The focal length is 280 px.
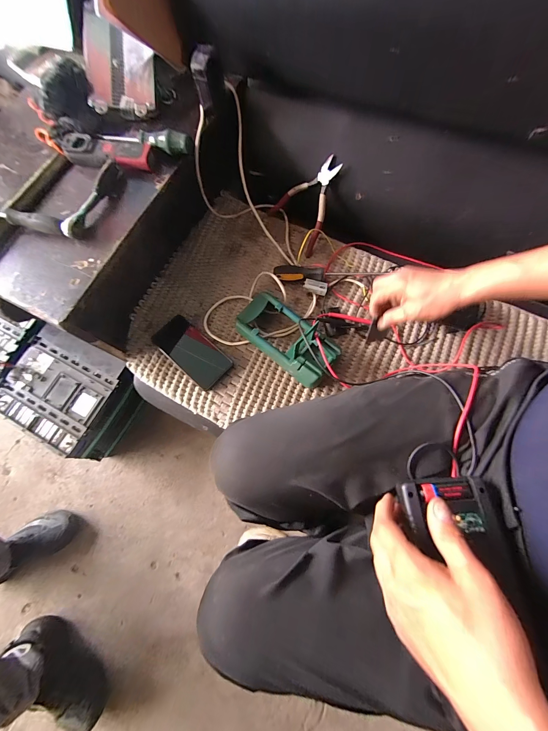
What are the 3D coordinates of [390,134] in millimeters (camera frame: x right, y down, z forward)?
(208, -410, 490)

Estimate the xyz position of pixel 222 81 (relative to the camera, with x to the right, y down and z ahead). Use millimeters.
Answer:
(-94, -518, 502)

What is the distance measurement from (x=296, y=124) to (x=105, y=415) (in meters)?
0.813

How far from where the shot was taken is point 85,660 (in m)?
0.701

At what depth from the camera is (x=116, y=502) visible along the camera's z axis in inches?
32.25

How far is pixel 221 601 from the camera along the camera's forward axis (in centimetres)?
30.5

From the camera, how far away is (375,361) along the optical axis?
550mm

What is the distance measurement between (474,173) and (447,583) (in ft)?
1.977

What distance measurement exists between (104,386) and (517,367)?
86.7 centimetres

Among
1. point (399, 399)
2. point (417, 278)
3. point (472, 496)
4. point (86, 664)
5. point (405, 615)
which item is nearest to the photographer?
point (405, 615)

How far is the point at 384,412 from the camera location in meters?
0.349

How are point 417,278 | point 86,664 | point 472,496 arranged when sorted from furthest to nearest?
point 86,664 → point 417,278 → point 472,496

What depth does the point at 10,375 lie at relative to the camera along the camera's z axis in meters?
0.770

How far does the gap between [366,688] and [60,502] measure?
923 millimetres

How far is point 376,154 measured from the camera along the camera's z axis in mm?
510

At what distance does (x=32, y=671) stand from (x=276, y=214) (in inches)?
45.85

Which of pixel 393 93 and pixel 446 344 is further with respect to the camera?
pixel 446 344

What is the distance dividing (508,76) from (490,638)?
0.633 meters

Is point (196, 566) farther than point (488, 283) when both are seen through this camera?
Yes

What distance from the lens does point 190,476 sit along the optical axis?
2.737 feet

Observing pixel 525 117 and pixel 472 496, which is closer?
pixel 472 496

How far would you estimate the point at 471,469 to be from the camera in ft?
1.057

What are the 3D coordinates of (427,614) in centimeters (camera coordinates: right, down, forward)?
(11.9, 19.3, 21.4)
